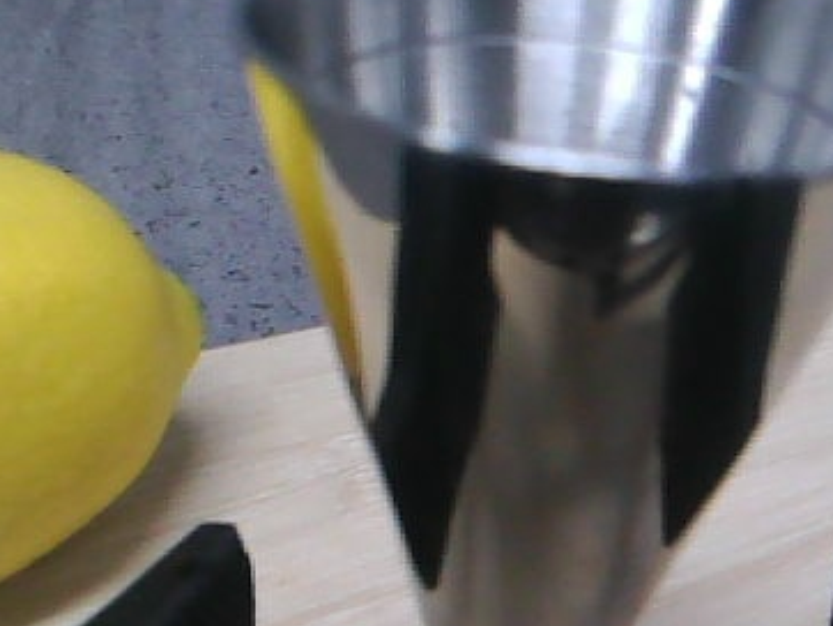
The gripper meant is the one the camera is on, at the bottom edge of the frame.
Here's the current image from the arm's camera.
Looking down the gripper's axis, how far ahead of the tips is the lemon? (in millimeters)
=> About 42mm along the axis.
In this picture, the lemon is left of the gripper or right?
=> Going by the photo, left.
In this camera frame, is the steel jigger above or below where the gripper is pointing, i.e. should it move up or down?
=> It's up.
Looking through the gripper camera, what's the vertical distance between the gripper's aim line and the lemon? (in millimeters)
=> 12mm up in the wrist view.
